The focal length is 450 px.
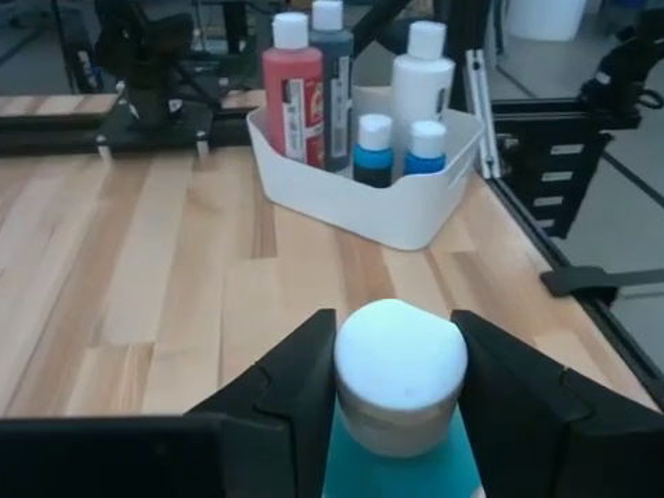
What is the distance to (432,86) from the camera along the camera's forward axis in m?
0.352

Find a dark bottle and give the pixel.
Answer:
(329, 76)

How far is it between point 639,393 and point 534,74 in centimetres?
367.5

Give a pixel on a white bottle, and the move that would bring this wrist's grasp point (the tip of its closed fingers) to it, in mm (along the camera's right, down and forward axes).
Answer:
[422,83], offset (55, -151, 243)

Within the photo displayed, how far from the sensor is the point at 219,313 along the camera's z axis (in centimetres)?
33.9

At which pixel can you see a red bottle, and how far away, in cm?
[291,91], 37.6 cm

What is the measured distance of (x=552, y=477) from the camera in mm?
61

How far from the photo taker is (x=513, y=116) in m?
0.586

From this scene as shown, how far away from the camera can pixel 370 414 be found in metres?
0.086

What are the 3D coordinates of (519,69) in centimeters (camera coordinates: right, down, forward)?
(147.3, -140.6, 341.8)

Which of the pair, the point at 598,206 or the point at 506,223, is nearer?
the point at 506,223

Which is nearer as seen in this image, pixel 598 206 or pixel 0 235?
pixel 0 235

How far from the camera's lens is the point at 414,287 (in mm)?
360

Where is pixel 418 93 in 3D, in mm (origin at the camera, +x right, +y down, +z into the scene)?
(70, -125, 356)

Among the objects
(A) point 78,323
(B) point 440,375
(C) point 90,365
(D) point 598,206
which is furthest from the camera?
(D) point 598,206

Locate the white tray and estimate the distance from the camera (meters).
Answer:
(374, 201), 0.372 meters

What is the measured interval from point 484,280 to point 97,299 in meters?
0.306

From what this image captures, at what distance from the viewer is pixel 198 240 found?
0.410 m

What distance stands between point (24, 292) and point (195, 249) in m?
0.129

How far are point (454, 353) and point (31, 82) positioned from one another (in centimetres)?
370.9

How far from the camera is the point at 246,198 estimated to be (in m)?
0.464
